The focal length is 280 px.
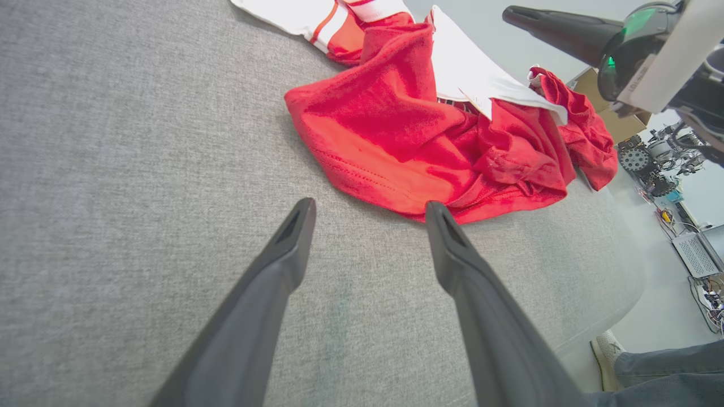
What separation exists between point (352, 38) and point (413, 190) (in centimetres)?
12.0

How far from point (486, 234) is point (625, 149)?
2.709 m

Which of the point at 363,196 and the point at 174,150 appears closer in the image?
the point at 174,150

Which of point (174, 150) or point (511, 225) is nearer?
point (174, 150)

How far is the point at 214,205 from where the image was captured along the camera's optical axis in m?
0.121

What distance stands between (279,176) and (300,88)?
1.86 inches

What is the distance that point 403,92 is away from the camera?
15.5 cm

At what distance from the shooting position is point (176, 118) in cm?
12.7

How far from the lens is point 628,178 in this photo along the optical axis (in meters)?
2.180

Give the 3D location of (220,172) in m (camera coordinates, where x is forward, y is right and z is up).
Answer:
(0.128, -0.065, 0.011)

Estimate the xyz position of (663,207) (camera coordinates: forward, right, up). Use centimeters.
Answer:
(217.7, 252.6, -9.3)

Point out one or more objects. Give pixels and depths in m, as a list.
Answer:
- garment (396,130): 0.164 m

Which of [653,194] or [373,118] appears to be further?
[653,194]

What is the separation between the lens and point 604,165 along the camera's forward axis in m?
0.362

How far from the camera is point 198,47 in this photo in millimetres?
150

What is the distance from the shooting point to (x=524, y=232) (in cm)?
25.1

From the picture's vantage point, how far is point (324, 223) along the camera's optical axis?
147mm

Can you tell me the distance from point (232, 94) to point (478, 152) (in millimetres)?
165
